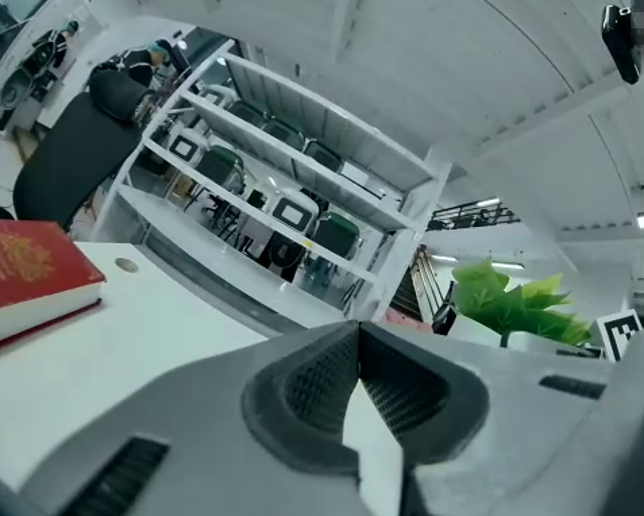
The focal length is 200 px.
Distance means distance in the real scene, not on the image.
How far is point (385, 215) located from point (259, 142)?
970 millimetres

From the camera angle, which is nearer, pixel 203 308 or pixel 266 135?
pixel 203 308

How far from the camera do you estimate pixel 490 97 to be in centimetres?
106.9

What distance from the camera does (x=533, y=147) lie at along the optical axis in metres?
1.164

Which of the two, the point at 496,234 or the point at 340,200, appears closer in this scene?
the point at 340,200

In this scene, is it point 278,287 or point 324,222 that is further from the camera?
point 278,287

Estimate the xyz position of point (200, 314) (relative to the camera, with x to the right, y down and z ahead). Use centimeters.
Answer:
(-27.0, 12.9, 43.4)

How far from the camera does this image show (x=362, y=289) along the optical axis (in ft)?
5.635

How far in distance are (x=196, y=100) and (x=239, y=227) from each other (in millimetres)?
1876

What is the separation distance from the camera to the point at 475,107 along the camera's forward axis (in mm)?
1257

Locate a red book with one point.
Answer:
(0,274)

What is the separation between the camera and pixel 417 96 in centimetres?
155.2

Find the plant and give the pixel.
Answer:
(520,301)

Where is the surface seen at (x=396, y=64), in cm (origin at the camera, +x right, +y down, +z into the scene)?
(65.1, -183.1, 131.8)

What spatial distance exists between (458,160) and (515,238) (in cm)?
259.7

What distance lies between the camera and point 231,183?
4.229ft

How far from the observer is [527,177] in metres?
1.533

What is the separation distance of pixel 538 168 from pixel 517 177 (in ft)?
1.047

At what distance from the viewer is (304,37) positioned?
1.383 m
